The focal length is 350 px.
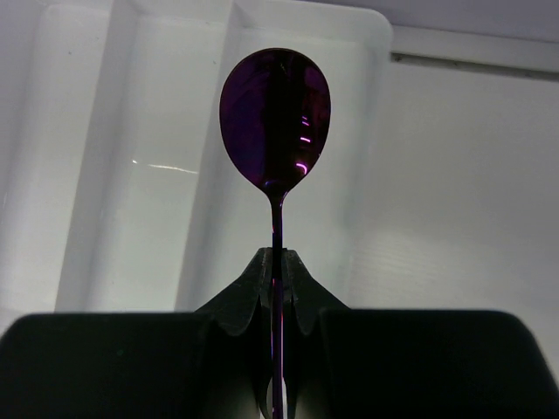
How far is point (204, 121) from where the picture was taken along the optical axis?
24.0 centimetres

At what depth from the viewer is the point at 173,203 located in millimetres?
243

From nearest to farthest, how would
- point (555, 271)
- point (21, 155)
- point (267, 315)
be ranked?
point (267, 315) → point (555, 271) → point (21, 155)

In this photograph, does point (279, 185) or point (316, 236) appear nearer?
point (279, 185)

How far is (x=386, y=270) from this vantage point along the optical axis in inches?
9.14

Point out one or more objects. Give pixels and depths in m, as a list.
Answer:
- purple spoon (275, 118): 0.124 m

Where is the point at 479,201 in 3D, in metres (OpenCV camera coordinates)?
(0.135, -0.005, 0.228)

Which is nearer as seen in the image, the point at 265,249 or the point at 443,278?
the point at 265,249

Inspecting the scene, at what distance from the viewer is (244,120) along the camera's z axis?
0.126 metres

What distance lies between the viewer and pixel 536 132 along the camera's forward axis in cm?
22.6

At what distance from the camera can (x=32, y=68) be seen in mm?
255

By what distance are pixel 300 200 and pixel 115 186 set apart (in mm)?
133

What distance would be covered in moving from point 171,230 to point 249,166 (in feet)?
0.436

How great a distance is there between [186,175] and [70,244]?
0.333ft

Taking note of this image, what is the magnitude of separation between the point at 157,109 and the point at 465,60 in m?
0.216

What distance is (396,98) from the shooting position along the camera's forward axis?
0.771ft

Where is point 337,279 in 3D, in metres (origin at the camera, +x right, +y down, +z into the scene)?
(0.041, 0.048, 0.233)

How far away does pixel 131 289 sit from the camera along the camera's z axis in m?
0.245
